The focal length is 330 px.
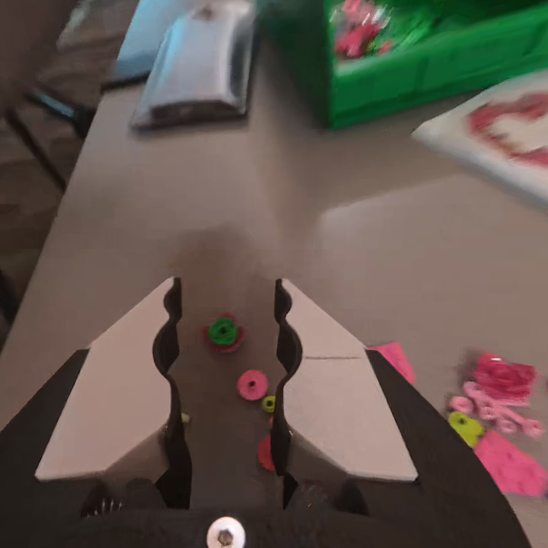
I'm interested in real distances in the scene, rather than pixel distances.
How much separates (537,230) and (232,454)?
0.700 ft

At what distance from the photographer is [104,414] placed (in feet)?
0.219

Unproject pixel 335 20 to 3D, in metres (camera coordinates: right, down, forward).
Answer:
(0.057, -0.252, 0.377)

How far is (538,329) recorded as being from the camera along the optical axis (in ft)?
0.592

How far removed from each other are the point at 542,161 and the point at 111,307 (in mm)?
291

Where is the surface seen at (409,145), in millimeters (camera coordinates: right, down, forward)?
(96, -91, 271)

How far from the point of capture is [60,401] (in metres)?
0.069

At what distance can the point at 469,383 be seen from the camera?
162 mm

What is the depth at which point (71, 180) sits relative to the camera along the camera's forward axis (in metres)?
0.287

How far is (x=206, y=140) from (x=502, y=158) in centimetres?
22.0

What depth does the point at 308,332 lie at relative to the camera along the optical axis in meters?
0.102

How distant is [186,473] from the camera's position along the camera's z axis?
144 mm

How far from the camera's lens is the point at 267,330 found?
0.188 meters

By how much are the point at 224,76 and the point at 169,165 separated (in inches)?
4.45

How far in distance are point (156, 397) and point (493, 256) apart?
20.5 centimetres

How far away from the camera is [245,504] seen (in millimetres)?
137

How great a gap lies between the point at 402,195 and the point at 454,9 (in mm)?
257

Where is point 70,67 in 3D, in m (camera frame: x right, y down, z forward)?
(-1.459, -1.447, 2.328)
